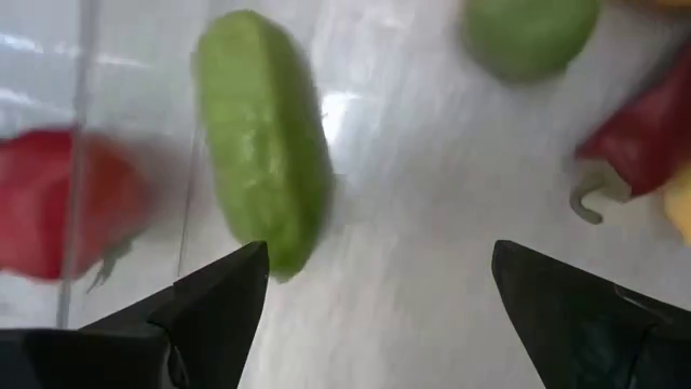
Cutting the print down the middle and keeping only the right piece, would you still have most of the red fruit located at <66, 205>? no
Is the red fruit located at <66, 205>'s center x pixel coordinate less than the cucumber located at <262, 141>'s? yes
